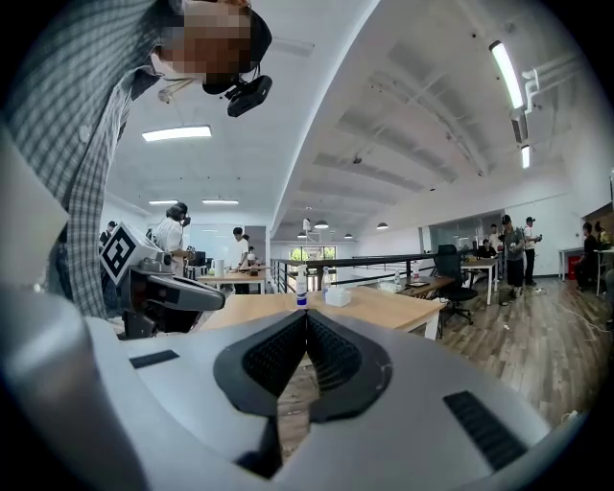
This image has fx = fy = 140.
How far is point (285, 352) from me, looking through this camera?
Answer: About 0.06m.
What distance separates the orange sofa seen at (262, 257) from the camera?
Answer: I'd need a view that shows the orange sofa, and this one doesn't.
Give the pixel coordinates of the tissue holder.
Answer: (338, 296)
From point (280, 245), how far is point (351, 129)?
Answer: I'd say 5.01m.
